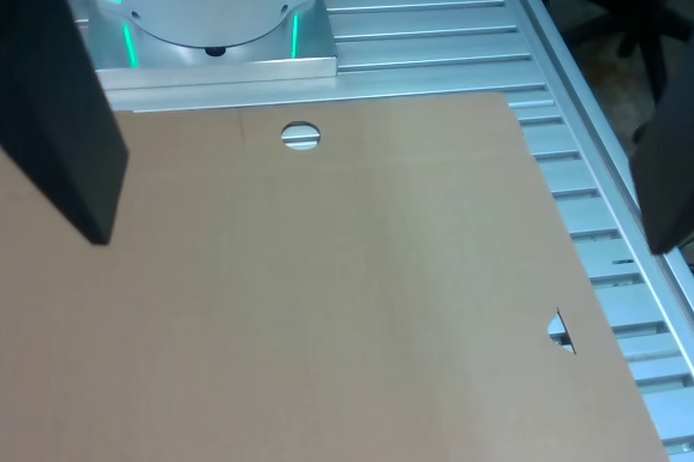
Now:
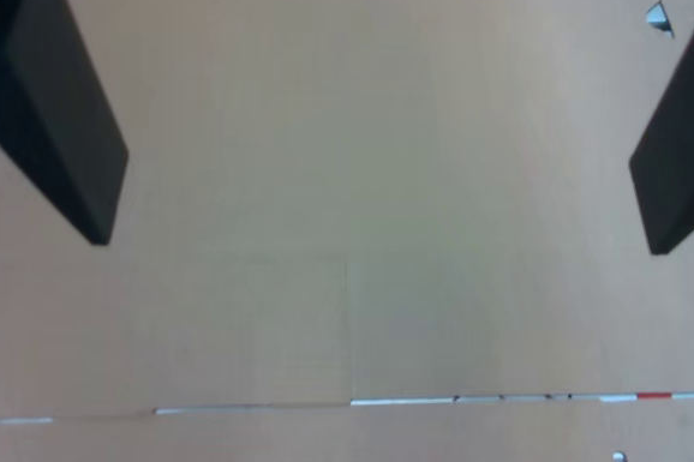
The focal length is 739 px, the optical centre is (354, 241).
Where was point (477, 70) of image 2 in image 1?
[404, 405]
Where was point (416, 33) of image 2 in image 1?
[342, 366]
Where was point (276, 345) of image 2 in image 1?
out of view
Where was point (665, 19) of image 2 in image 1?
[564, 331]
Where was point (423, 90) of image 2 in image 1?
[356, 436]
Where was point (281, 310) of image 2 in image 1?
out of view
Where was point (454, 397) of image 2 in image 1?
out of view
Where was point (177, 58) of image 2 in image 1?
[110, 426]
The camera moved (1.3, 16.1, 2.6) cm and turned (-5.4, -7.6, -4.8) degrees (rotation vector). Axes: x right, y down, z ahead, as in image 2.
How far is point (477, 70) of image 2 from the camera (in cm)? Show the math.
Match in image 1: (404, 405)
Lens distortion: small
Without the rotation = (404, 405) rotated by (5.4, 7.6, 4.8) degrees = (491, 343)
Shift in y = 343 - 70 = 273 px
Pixels from centre = 343 - 241 = 102 px
Depth = (focal length * move down - pixels from centre * move ahead) / shift = (739 * 16.1 - 102 * 2.6) / 273 = (11897.9 - 265.2) / 273 = 11632.7 / 273 = 42.6 cm
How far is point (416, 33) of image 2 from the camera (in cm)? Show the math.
Match in image 1: (342, 366)
Lens distortion: small
Without the rotation = (342, 366) rotated by (5.4, 7.6, 4.8) degrees = (432, 298)
Shift in y = 298 - 33 = 265 px
Pixels from centre = 298 - 241 = 57 px
Depth = (focal length * move down - pixels from centre * move ahead) / shift = (739 * 16.1 - 57 * 2.6) / 265 = (11897.9 - 148.2) / 265 = 11749.7 / 265 = 44.3 cm
